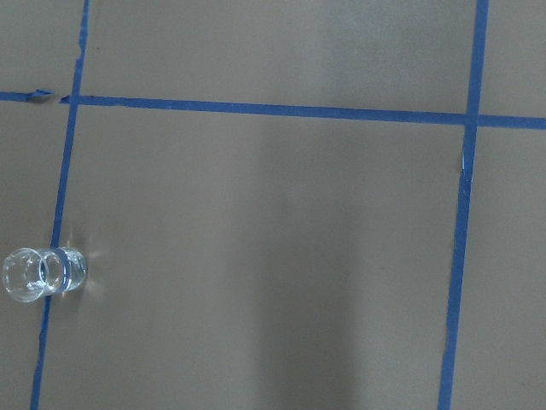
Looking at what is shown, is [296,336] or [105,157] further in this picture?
[105,157]

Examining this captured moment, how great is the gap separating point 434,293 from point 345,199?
0.11m

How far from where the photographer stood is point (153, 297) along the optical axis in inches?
15.75

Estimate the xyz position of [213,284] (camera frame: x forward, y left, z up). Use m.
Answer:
(0.388, 0.059, -0.079)

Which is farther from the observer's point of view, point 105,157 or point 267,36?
point 105,157

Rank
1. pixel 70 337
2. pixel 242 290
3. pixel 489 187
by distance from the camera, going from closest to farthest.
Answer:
pixel 489 187 < pixel 242 290 < pixel 70 337

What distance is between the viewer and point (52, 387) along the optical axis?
0.42 m

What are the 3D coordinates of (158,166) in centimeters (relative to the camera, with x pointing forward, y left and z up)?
(40.6, 11.9, 3.8)

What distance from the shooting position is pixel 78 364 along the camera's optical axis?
16.24 inches

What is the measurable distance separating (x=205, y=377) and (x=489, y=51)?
400 millimetres

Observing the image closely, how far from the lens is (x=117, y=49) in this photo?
42.3cm

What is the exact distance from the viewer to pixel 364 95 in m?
0.37

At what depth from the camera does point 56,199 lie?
0.43 m

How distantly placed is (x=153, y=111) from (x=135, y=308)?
0.20 meters

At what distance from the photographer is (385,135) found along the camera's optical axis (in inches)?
14.30

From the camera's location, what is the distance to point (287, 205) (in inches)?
14.86

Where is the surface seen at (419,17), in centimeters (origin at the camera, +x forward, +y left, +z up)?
(36.3, -13.4, 17.1)

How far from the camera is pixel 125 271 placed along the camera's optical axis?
0.41 meters

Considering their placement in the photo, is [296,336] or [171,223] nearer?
[296,336]

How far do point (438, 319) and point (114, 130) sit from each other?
368 mm

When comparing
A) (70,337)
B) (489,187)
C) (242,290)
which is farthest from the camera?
(70,337)

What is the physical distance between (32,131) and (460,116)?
0.44m

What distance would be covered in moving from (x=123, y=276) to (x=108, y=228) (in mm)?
53
